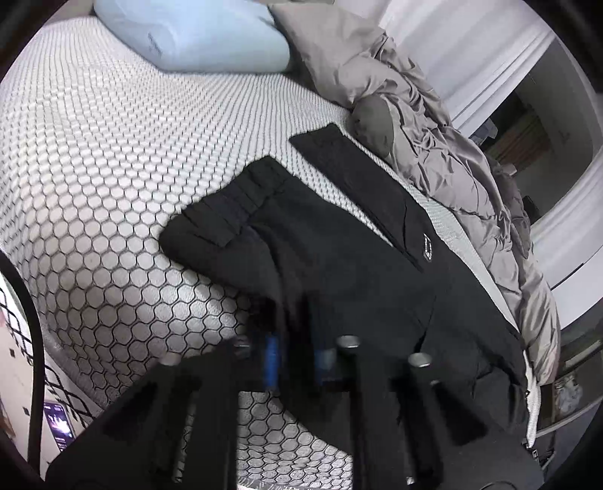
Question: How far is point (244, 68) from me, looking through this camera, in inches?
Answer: Point (244, 68) sits about 13.6 inches away.

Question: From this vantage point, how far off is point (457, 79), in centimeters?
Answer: I'd estimate 117.4 centimeters.

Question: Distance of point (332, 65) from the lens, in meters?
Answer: Approximately 0.417 meters.

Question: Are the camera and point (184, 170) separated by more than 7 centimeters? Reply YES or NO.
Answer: YES.

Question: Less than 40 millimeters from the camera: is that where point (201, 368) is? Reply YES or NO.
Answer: NO.

